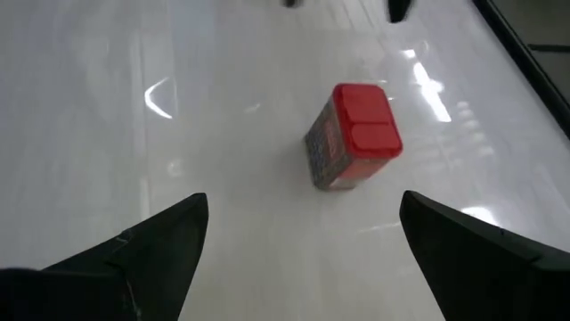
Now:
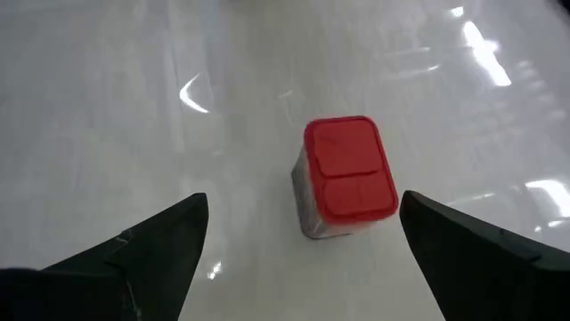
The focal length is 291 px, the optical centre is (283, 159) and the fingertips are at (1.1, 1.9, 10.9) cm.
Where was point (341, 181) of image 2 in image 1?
[363, 126]
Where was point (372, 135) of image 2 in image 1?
[382, 98]
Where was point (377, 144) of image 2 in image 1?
[386, 105]
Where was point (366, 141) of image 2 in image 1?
[378, 101]
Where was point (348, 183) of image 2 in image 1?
[368, 128]
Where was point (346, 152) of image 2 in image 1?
[365, 107]
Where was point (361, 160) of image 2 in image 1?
[375, 113]
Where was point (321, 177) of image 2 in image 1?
[347, 123]
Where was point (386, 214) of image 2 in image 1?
[395, 154]
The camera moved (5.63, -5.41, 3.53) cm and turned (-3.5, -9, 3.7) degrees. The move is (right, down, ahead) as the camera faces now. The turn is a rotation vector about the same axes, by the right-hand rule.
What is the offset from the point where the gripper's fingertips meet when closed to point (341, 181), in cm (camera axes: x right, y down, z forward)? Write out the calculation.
Same point in image 1: (363, 126)
Lens distortion: small
Without the rotation = (363, 126) rotated by (3.5, 9, -3.7) degrees = (413, 98)
Shift in y = 98 − 181 = -83 px
Pixels from centre = 98 − 159 = -61 px
Depth = (focal length × move down − pixels from centre × move ahead) / shift = (291 × (-5.41) − (-61) × 3.53) / (-83) = (-1574.31 − (-215.33)) / (-83) = -1358.98 / (-83) = 16.4 cm
Right of the camera = (x − centre x) × depth / focal length = (341 − 283) × 16.4 / 291 = 3.3 cm
Down from the camera = (y − centre y) × depth / focal length = (181 − 159) × 16.4 / 291 = 1.2 cm
From the fingertips = (right, down, depth) − fingertips = (3.3, 1.2, 16.4) − (1.1, 1.9, 10.9) = (2.2, -0.7, 5.5) cm
Between the fingers? no
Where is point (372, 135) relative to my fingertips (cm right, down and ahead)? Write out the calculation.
Same point in image 1: (382, 98)
Lens distortion: small
Without the rotation = (382, 98) rotated by (3.5, 9, -3.7) degrees = (433, 66)
Shift in y = 66 − 135 = -69 px
Pixels from centre = 66 − 159 = -93 px
Depth = (focal length × move down − pixels from centre × move ahead) / shift = (291 × (-5.41) − (-93) × 3.53) / (-69) = (-1574.31 − (-328.29)) / (-69) = -1246.02 / (-69) = 18.1 cm
Right of the camera = (x − centre x) × depth / focal length = (372 − 283) × 18.1 / 291 = 5.5 cm
Down from the camera = (y − centre y) × depth / focal length = (135 − 159) × 18.1 / 291 = -1.5 cm
From the fingertips = (right, down, depth) − fingertips = (5.5, -1.5, 18.1) − (1.1, 1.9, 10.9) = (4.4, -3.4, 7.2) cm
Between the fingers? no
